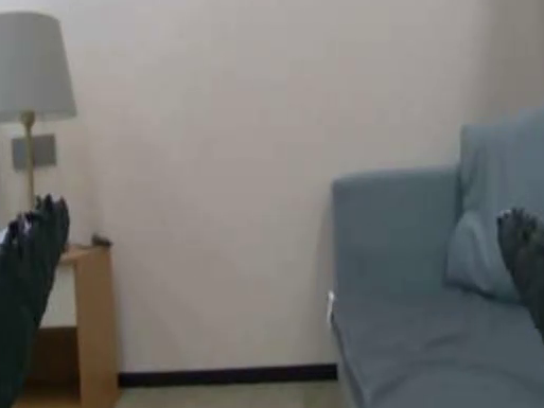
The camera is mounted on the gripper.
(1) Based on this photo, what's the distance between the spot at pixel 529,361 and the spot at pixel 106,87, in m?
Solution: 1.56 m
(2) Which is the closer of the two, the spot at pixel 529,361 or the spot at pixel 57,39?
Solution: The spot at pixel 529,361
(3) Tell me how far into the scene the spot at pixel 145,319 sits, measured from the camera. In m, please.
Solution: 1.95 m
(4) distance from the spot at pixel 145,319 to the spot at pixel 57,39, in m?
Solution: 0.82 m
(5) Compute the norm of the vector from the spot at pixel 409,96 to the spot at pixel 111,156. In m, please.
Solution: 1.12 m
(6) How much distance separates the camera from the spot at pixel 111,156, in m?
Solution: 1.95 m
